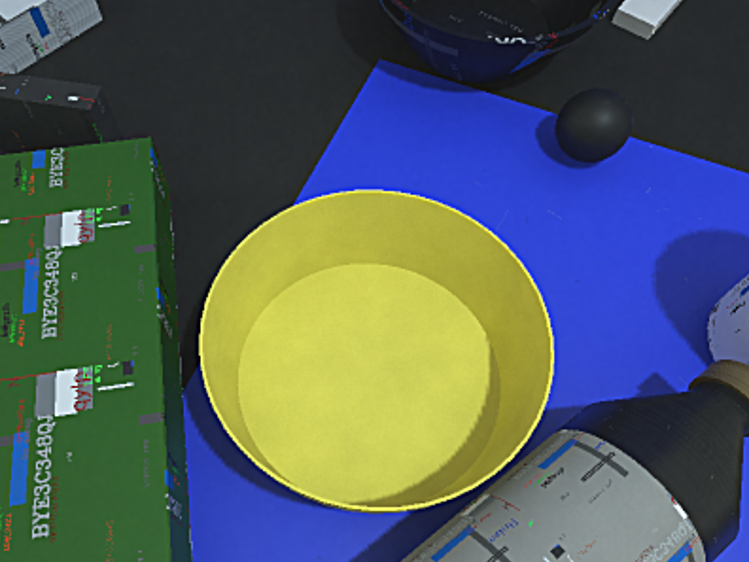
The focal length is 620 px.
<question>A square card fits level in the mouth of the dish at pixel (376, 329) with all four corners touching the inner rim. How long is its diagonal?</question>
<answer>Around 14 centimetres.</answer>
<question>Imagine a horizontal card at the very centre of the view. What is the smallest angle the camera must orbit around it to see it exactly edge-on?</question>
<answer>Around 59 deg.</answer>
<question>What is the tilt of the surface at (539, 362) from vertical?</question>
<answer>Around 8 deg.</answer>
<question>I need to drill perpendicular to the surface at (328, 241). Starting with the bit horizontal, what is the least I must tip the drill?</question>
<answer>Around 11 deg.</answer>
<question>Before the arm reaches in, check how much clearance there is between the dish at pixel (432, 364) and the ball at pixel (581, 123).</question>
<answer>Around 11 centimetres.</answer>
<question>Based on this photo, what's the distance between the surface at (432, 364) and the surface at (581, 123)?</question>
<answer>Around 16 centimetres.</answer>
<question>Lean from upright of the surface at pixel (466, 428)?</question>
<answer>Around 90 deg.</answer>
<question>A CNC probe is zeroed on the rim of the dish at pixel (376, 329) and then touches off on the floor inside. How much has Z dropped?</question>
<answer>Around 5 centimetres.</answer>
